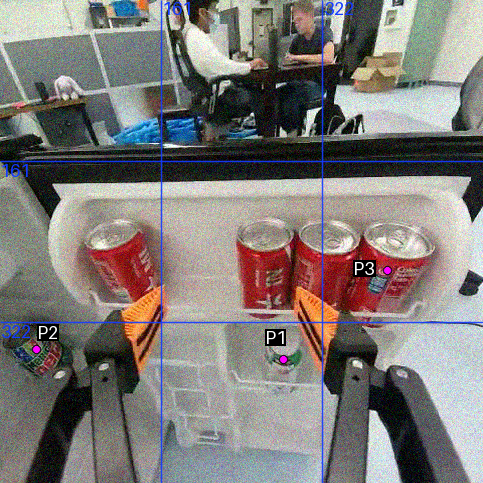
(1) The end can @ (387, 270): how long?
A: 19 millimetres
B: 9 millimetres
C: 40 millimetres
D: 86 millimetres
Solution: D
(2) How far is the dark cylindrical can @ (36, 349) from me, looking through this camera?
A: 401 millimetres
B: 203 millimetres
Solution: A
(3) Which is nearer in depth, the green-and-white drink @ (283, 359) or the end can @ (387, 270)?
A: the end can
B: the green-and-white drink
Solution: A
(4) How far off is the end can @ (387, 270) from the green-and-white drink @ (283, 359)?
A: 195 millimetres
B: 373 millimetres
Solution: A
